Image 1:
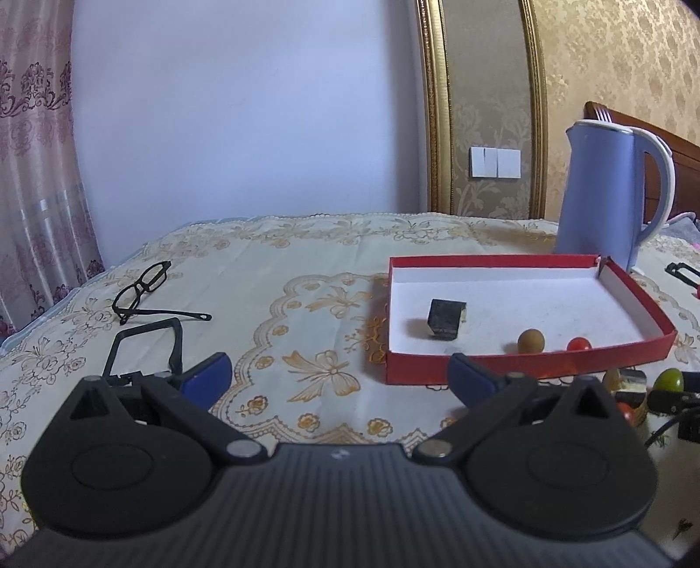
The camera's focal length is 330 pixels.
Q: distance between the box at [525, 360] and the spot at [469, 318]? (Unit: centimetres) 10.5 centimetres
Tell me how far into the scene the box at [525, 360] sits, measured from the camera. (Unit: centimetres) 22.2 centimetres
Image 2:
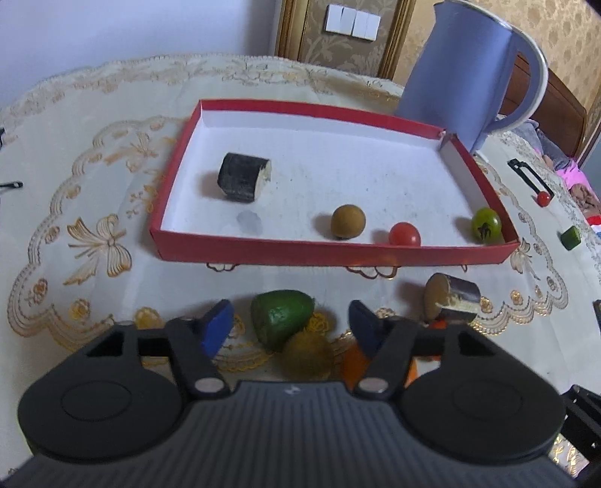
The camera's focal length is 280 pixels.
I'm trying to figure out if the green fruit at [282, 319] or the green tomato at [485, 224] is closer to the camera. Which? the green fruit
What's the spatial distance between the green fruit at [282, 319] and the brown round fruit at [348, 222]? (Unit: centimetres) 9.1 centimetres
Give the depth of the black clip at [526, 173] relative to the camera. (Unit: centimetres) 41.2 centimetres
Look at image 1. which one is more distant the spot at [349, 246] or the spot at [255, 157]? the spot at [255, 157]
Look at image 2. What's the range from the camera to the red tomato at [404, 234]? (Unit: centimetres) 20.1 centimetres
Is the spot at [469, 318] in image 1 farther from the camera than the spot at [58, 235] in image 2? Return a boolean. true
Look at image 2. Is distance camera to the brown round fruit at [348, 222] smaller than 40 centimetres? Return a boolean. true
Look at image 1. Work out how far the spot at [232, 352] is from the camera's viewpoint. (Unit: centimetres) 30.5 centimetres
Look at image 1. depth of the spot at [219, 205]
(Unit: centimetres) 98.9 centimetres
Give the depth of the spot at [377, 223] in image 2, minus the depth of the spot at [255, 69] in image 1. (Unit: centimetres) -58.9 centimetres
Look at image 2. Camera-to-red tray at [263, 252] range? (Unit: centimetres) 17.6 centimetres
